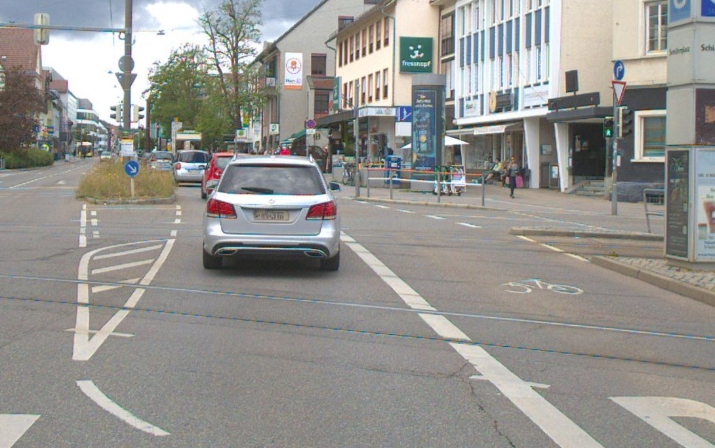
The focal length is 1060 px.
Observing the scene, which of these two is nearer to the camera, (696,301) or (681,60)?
(696,301)

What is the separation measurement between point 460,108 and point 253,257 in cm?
4704

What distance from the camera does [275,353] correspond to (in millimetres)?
8530

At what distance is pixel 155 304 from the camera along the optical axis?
1127 centimetres

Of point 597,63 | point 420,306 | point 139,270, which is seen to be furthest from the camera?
point 597,63

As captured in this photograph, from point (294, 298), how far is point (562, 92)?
3577cm

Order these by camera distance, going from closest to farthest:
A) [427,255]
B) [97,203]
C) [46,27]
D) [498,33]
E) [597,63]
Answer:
[427,255] → [97,203] → [46,27] → [597,63] → [498,33]

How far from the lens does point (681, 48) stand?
46.3ft

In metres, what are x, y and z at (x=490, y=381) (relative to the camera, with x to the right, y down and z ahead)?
(0.93, 1.05, 7.59)

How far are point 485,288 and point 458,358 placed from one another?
4.73 m

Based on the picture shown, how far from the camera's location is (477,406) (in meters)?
6.91

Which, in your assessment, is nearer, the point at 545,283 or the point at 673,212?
the point at 545,283

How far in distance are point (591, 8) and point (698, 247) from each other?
33708mm

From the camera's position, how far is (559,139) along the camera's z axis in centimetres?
4585

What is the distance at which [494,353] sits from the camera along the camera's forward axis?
8.82m

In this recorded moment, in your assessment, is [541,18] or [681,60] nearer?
[681,60]

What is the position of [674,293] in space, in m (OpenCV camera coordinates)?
(3.75, 0.77, 12.88)

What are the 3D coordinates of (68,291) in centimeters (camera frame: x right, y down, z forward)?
(-336, 75, 1221)

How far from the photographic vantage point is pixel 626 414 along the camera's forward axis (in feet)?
22.5

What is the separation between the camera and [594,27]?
4591cm

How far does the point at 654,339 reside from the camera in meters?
9.73

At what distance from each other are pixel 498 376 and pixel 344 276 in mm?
6244

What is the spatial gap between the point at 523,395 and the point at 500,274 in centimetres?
707
